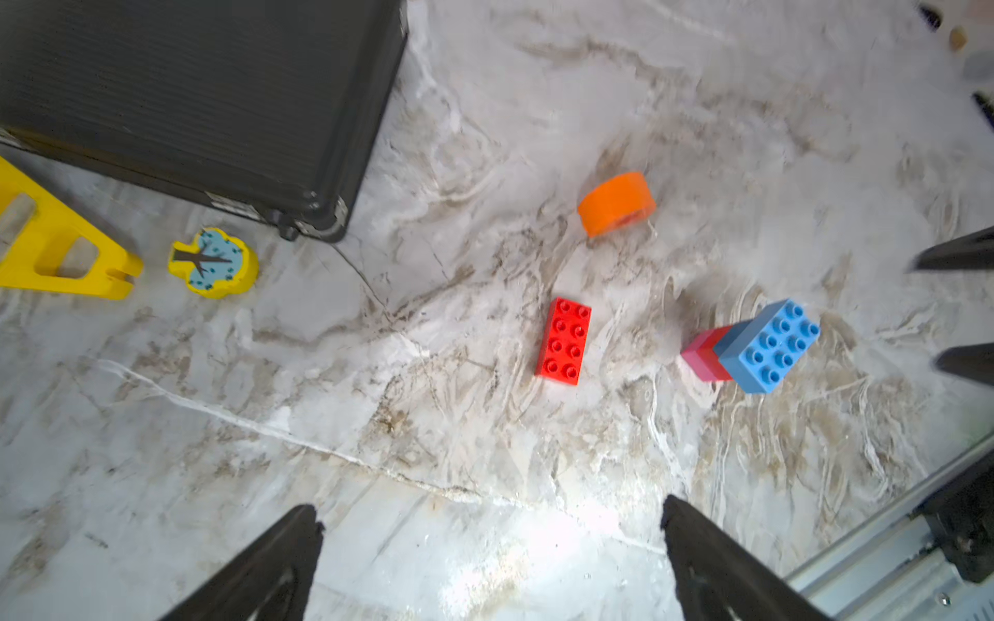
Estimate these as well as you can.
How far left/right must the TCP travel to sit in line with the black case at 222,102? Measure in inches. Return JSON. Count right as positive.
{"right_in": -7.1}
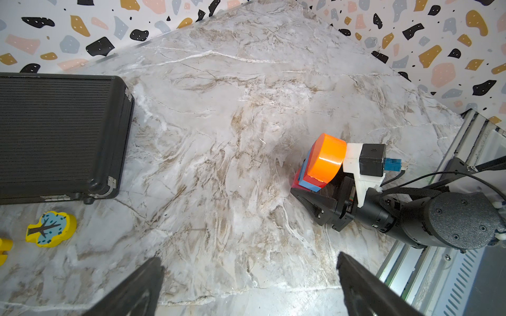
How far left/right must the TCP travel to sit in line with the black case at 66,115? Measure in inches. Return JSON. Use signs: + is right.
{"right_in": -11.7}
